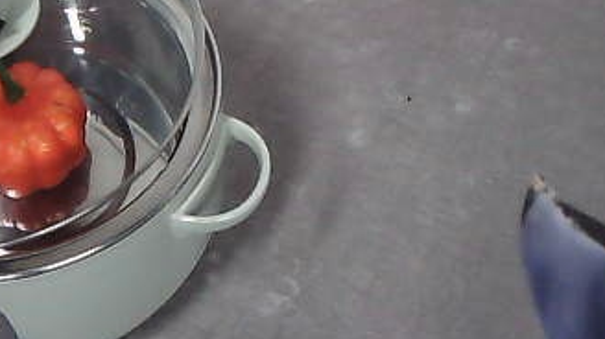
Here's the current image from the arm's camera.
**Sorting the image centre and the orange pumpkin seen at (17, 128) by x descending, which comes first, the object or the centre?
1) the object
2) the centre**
2) the centre

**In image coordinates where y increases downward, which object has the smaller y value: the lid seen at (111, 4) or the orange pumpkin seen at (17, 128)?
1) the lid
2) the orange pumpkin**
1) the lid

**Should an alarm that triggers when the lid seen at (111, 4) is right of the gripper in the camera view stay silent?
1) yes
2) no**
1) yes

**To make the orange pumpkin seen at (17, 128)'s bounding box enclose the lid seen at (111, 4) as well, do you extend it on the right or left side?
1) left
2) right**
2) right

